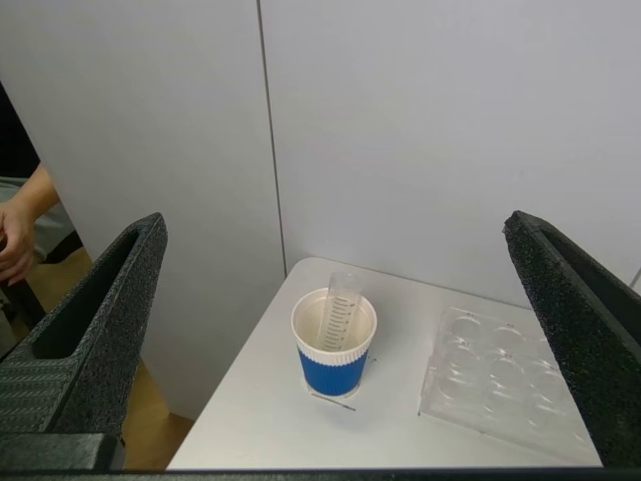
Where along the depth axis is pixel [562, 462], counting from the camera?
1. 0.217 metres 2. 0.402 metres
2. 0.402 metres
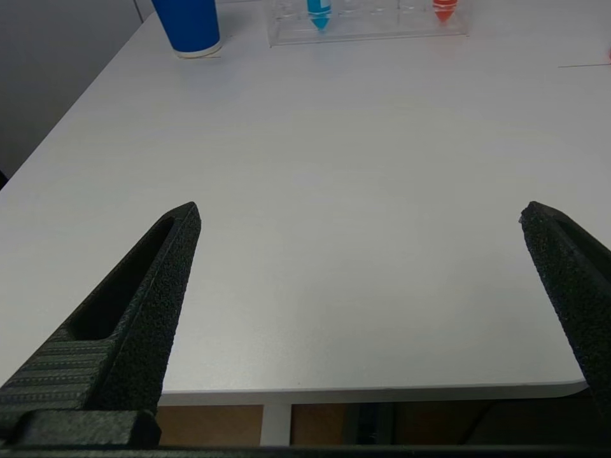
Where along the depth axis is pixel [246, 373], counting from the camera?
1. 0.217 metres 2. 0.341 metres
1. 0.217 metres
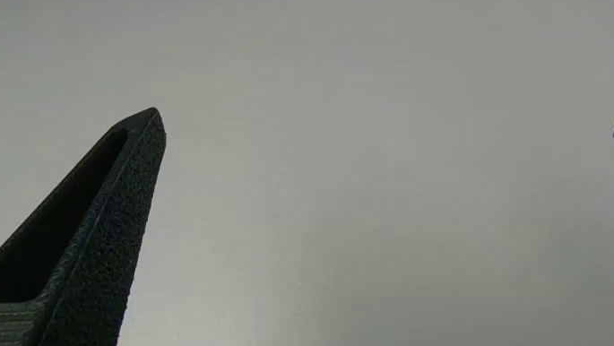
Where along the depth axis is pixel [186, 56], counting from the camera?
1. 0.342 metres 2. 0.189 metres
1. 0.342 metres
